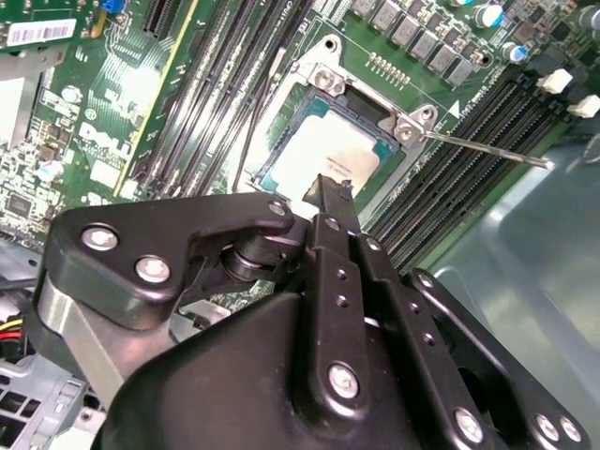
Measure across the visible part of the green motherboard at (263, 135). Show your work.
Physical span ~ 26.6 cm
Edge pixels: (28, 135), (562, 135)
Span in the image = 562 - 28 = 534 px
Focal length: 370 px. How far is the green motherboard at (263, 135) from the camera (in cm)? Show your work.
Distance = focal length * physical span / span in the image = 370 * 26.6 / 534 = 18.4 cm
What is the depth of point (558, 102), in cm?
15.9
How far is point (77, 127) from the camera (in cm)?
18.4
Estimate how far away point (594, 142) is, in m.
0.164
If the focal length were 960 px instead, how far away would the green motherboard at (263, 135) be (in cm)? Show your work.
Distance = focal length * physical span / span in the image = 960 * 26.6 / 534 = 47.8 cm
